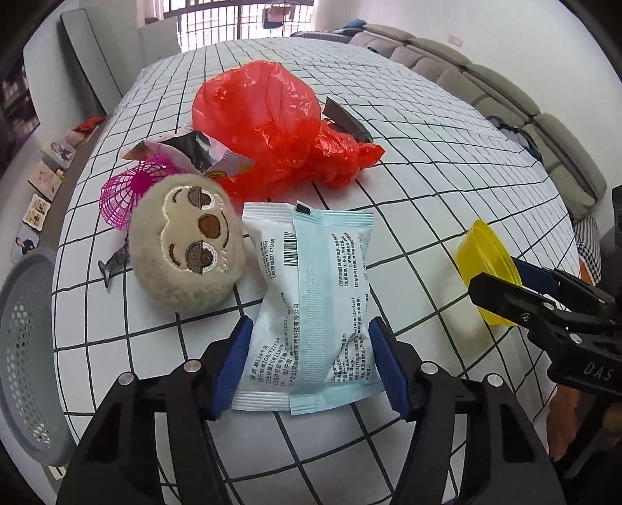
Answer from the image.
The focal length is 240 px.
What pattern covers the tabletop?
A grid of dark lines on white
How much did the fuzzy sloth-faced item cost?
Can't tell from the photo
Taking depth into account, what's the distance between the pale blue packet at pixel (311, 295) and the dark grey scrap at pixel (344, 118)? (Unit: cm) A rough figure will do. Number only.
19
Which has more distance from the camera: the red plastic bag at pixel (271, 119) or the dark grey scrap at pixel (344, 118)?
dark grey scrap
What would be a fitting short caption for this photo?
Gripper over a cluttered table
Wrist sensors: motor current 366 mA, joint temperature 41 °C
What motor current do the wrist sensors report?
The motor current is 366 mA.
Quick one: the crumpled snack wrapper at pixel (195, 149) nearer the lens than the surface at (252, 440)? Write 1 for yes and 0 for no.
0
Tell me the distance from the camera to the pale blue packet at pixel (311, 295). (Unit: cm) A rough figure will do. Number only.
10
